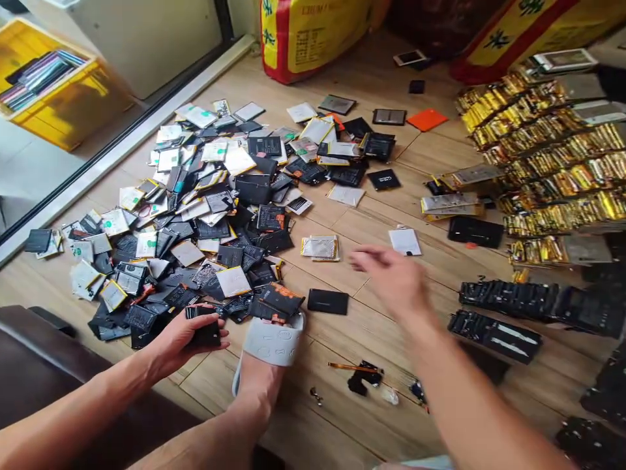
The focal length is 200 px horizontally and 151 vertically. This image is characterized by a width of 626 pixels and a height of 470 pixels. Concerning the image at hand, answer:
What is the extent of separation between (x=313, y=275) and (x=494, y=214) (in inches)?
19.11

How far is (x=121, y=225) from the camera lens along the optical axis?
43.8 cm

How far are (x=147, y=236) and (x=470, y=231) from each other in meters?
0.80

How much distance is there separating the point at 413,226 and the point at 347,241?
16.7 centimetres

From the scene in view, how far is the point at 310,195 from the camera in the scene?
1.813ft

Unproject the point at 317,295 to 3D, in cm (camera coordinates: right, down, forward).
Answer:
(0.7, 19.0, 50.1)

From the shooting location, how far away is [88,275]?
39.7cm

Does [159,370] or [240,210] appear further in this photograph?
[240,210]

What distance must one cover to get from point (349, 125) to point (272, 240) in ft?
1.61

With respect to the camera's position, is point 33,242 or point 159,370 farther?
point 33,242

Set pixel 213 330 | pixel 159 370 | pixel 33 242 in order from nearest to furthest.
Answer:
pixel 159 370, pixel 213 330, pixel 33 242

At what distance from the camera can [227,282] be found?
1.430 feet

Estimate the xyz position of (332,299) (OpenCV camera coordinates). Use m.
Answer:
(0.041, 0.201, 0.509)

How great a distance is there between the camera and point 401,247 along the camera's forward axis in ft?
1.84

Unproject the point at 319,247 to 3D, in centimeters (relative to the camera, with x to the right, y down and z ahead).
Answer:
(1.1, 3.9, 52.1)

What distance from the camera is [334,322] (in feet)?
1.64

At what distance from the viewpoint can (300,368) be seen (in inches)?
18.02

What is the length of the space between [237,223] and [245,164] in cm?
18.9

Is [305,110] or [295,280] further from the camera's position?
[305,110]

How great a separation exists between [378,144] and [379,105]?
0.18 metres

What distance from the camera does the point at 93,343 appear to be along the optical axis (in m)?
0.39

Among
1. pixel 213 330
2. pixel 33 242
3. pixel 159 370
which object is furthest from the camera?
pixel 33 242

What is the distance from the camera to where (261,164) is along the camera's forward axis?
478 millimetres
